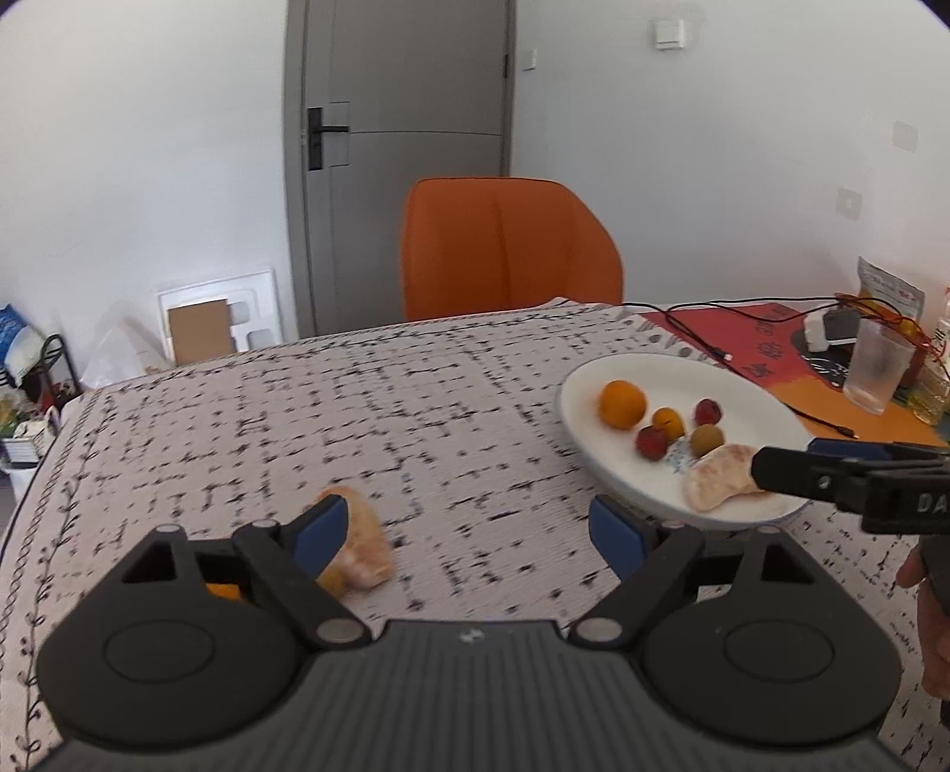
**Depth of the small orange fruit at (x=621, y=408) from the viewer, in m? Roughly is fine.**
0.31 metres

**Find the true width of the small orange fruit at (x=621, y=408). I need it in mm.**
37 millimetres

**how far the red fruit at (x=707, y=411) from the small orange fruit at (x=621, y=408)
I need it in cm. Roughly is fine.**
8 centimetres

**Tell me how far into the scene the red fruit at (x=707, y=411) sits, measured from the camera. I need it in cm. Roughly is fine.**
32 centimetres

